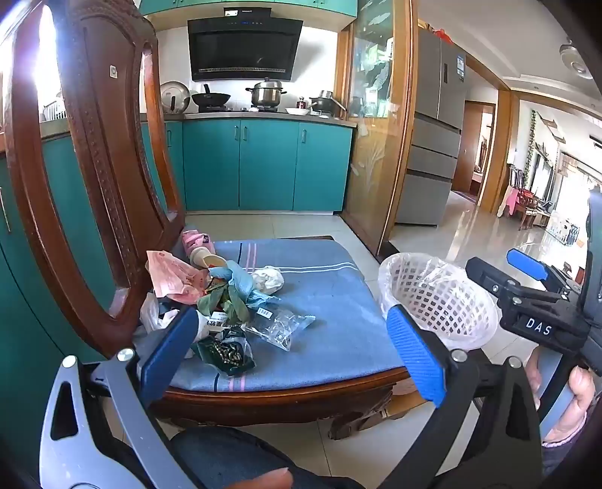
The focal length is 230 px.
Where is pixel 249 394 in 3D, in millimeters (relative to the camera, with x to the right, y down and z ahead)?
(-54, 195, 247)

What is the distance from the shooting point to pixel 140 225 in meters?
0.322

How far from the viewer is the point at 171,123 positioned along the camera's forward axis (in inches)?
45.82

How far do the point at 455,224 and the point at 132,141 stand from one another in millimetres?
2900

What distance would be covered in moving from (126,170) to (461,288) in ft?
2.380

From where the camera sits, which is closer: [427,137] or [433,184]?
[427,137]

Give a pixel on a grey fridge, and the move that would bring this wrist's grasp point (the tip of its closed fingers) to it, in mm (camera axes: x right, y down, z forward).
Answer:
[433, 124], offset (1181, -1014, 1343)

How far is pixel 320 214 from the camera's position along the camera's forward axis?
1.948 meters

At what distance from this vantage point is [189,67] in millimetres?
1534

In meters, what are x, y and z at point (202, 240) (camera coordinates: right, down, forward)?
(-0.191, -0.005, 0.471)

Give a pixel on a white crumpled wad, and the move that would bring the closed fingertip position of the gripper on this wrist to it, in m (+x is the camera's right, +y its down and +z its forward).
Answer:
(268, 278), offset (-0.041, 0.031, 0.277)

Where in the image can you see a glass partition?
[373, 124]

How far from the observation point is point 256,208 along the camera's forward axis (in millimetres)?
1817

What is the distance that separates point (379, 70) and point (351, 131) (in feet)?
1.840

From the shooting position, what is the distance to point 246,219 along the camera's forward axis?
175.0 cm

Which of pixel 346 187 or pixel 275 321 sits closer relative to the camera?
pixel 275 321

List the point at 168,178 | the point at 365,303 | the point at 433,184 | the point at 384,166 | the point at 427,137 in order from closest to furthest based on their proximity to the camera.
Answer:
the point at 365,303 < the point at 168,178 < the point at 384,166 < the point at 427,137 < the point at 433,184

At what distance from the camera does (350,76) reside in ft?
5.325

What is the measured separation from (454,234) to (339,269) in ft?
6.973

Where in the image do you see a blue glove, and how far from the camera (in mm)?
(237, 280), 360 mm

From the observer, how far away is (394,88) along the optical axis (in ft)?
3.462

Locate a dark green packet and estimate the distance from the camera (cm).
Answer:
(226, 352), 25.8 cm

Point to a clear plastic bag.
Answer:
(280, 325)
